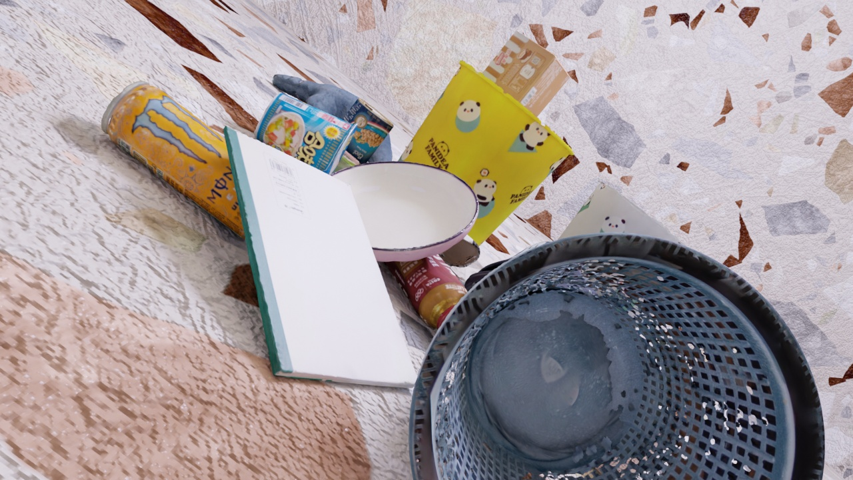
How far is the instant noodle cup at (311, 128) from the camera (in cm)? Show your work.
Edge pixels: (264, 113), (344, 152)
True size ~ 11.9 cm
Size in the image = sqrt((344 - 264)**2 + (152 - 113)**2) = 89 px
Focal length ~ 610 px
Depth = focal length * true size / size in the image = 610 * 11.9 / 89 = 81.6 cm
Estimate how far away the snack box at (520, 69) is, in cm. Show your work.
Edge pixels: (501, 49), (556, 94)
True size ~ 11.7 cm
Size in the image = sqrt((556 - 501)**2 + (94 - 49)**2) = 71 px
Depth = focal length * true size / size in the image = 610 * 11.7 / 71 = 100.5 cm
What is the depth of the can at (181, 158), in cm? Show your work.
Edge pixels: (101, 122), (243, 227)
True size ~ 14.7 cm
Size in the image = sqrt((243 - 101)**2 + (227 - 122)**2) = 177 px
Depth = focal length * true size / size in the image = 610 * 14.7 / 177 = 50.7 cm
